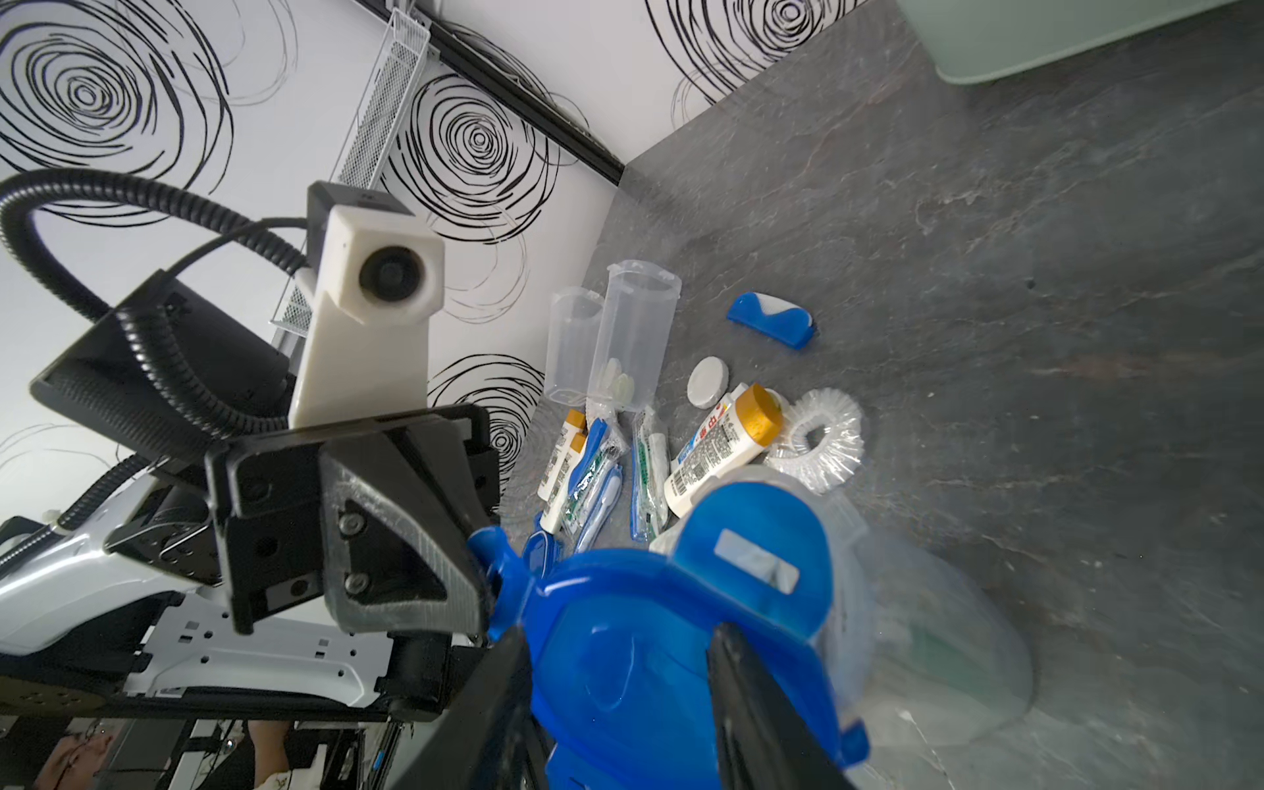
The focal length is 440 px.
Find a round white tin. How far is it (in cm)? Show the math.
Location: (708, 381)
Edge pixels: (697, 408), (719, 358)
Apparent size = √((719 - 697)² + (408 - 358)²) = 55 px
Real size ≈ 4.7 cm
Distance = focal length × real size / apparent size = 440 × 4.7 / 55 = 37.6 cm
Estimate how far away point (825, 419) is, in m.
0.288
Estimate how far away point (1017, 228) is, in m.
0.241
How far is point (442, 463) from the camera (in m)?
0.159
